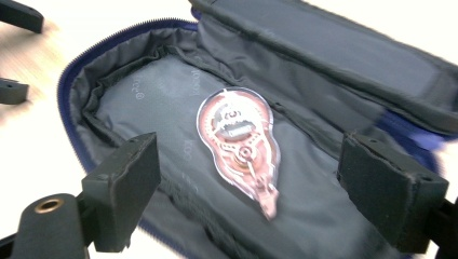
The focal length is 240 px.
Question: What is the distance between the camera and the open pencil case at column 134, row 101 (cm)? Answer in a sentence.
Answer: The camera is separated from the open pencil case at column 134, row 101 by 18.3 centimetres.

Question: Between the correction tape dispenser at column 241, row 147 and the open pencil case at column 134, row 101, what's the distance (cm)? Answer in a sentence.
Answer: The 3D distance between the correction tape dispenser at column 241, row 147 and the open pencil case at column 134, row 101 comes to 9.1 centimetres.

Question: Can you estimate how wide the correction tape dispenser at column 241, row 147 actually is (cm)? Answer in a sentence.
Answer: The width across the correction tape dispenser at column 241, row 147 works out to 4.5 centimetres.

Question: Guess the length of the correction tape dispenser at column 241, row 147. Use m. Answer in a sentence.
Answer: Along its longest axis, the correction tape dispenser at column 241, row 147 measures 0.093 metres.

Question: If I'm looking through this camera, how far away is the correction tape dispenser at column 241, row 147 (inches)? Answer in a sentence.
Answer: The camera is separated from the correction tape dispenser at column 241, row 147 by 6.5 inches.

